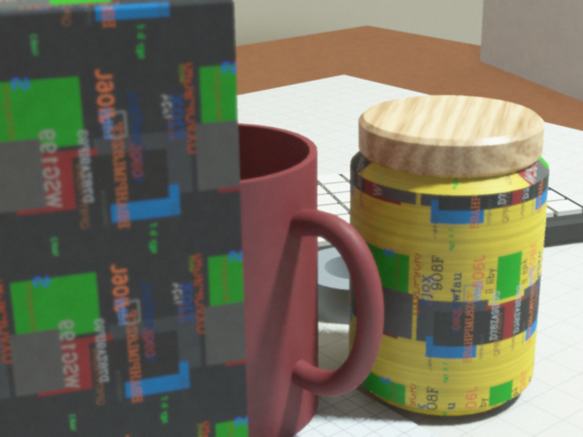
(1) Tell me whether the jar @ (452, 247) is closer to the camera than the surface at (182, 203).
A. No
B. Yes
Solution: A.
(2) Not the pixel distance, the real one: how far is the surface at (389, 355) from the jar @ (452, 247)?
A. 56 millimeters
B. 30 millimeters
Solution: A.
(3) Which would the camera see as farther away: the surface at (310, 343) or the surface at (154, 264)?
A. the surface at (310, 343)
B. the surface at (154, 264)
Solution: A.
(4) Depth-wise, which is further back, the surface at (550, 210) or the surface at (389, 355)?
A. the surface at (550, 210)
B. the surface at (389, 355)
Solution: A.
(5) which is nearer, the surface at (90, 25) or the surface at (460, 410)
A. the surface at (460, 410)
B. the surface at (90, 25)
Solution: B.
